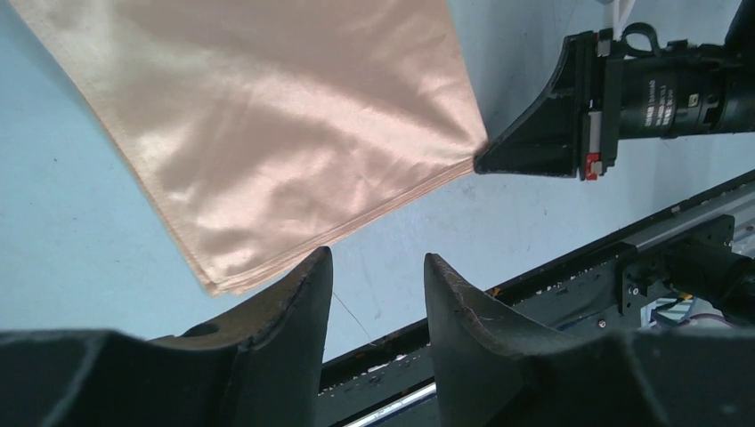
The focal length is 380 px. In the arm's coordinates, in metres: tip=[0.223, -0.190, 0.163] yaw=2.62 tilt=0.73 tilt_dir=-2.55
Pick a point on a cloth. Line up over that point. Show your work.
Cloth: pixel (287, 111)
Where the gripper would land: (301, 194)
Gap right in the image: about -0.008 m
Gap up in the image: about 0.061 m
Image right, in the arm's axes = (cos(yaw), sin(yaw)) = (cos(2.62), sin(2.62)) = (-0.867, 0.498)
Image up, in the arm's axes = (-sin(yaw), cos(yaw)) = (-0.498, -0.867)
Move = gap right * image right + gap up * image up = -0.008 * (-0.867, 0.498) + 0.061 * (-0.498, -0.867) = (-0.023, -0.057) m
Goal = tip + move = (0.223, -0.190) + (-0.023, -0.057) = (0.200, -0.247) m
Length of the move = sqrt((-0.023)^2 + (-0.057)^2) = 0.061 m
Already lined up (within 0.02 m)? 0.061 >= 0.02, so no
